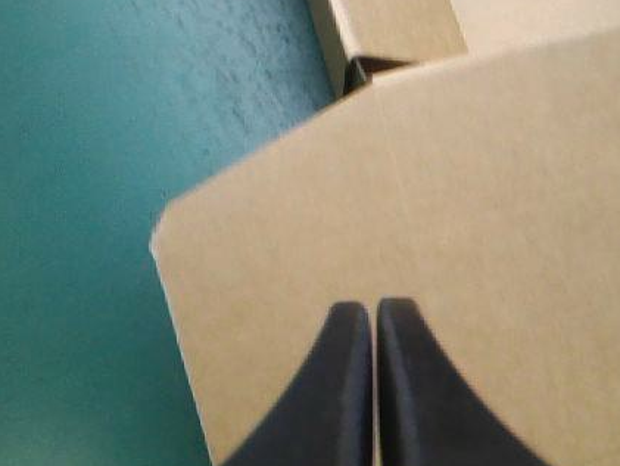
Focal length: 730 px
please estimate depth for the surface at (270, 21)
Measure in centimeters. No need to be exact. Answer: It's about 39 centimeters away.
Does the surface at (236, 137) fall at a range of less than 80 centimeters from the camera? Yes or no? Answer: Yes
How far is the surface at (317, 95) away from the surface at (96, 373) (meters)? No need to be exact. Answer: About 0.17 meters, straight-line.
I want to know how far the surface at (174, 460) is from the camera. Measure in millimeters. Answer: 351 millimeters.
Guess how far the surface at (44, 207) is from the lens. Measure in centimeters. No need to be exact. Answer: I'd estimate 38 centimeters.
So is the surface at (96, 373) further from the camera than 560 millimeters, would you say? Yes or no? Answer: No
